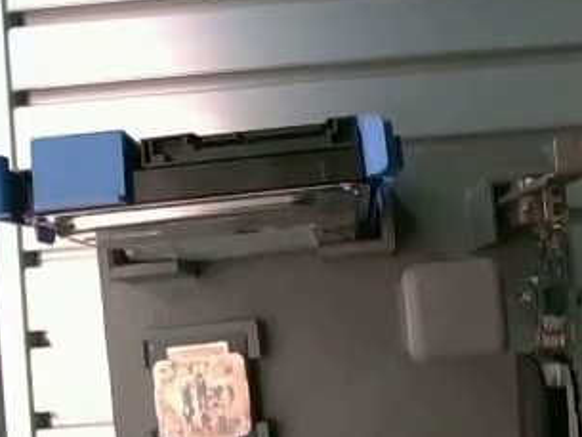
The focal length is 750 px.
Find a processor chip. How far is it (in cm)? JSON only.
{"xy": [201, 390], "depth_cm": 34.3}
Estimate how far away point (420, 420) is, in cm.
35.4
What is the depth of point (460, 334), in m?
0.218
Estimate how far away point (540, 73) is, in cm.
36.2
